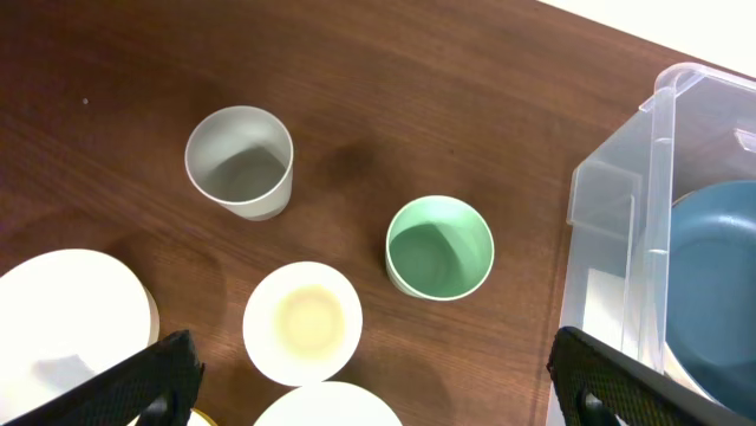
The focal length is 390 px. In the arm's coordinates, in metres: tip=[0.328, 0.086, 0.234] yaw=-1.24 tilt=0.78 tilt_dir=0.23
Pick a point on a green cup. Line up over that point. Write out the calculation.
Green cup: at (440, 240)
Spot straight below the gripper: (350, 345)
Gap right in the picture ≈ 0.079 m
Gap up in the picture ≈ 0.089 m
Picture right, in the arm's axes = (cos(yaw), sin(yaw)) = (cos(-1.24), sin(-1.24)) = (0.325, -0.946)
Picture up, in the arm's axes = (-sin(yaw), cos(yaw)) = (0.946, 0.325)
Move = gap right * picture right + gap up * picture up = 0.079 * (0.325, -0.946) + 0.089 * (0.946, 0.325) = (0.110, -0.046) m
Target = tip + move = (0.328, 0.086) + (0.110, -0.046) = (0.438, 0.040) m
Length of the move = sqrt(0.110^2 + (-0.046)^2) = 0.119 m
Already lined up (within 0.02 m)? 0.119 >= 0.02, so no
